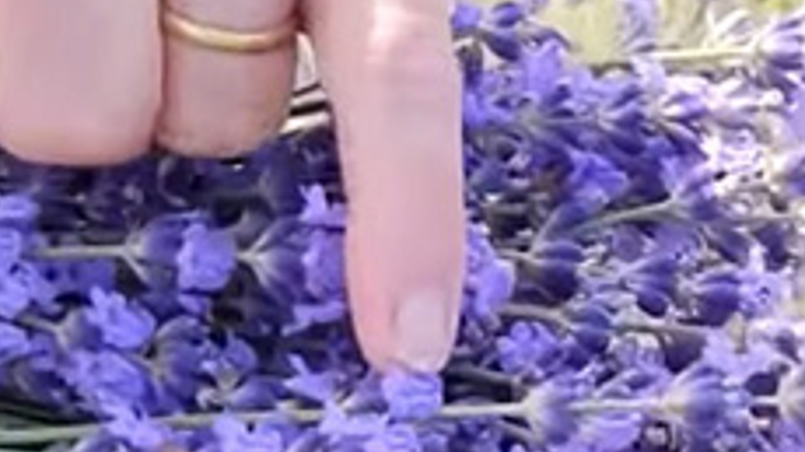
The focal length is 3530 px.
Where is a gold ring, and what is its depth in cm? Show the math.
Position in the image: (225, 36)
Edge pixels: (162, 26), (295, 43)
Apparent span = sqrt((295 - 162)^2 + (43 - 26)^2) = 134 px
Physical span: about 2.0 cm
Distance from the camera = focal length * physical span / apparent span = 3530 * 2.0 / 134 = 52.7 cm
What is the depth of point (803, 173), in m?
0.568
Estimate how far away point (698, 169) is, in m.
0.566
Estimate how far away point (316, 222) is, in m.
0.537
